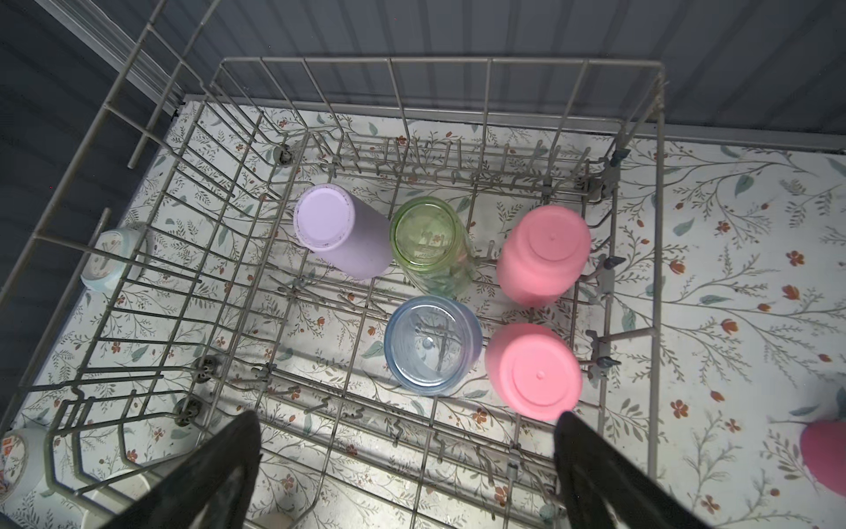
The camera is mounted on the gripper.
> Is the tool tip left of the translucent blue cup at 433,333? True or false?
true
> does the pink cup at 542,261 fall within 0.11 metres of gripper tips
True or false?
false
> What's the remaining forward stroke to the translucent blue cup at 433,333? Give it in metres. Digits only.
0.108
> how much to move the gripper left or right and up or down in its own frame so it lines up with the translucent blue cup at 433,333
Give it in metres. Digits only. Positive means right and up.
(0.021, -0.056)
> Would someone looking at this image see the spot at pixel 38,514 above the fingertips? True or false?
false
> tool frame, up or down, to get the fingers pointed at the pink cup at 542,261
down
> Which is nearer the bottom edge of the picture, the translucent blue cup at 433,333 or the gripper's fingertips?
the gripper's fingertips
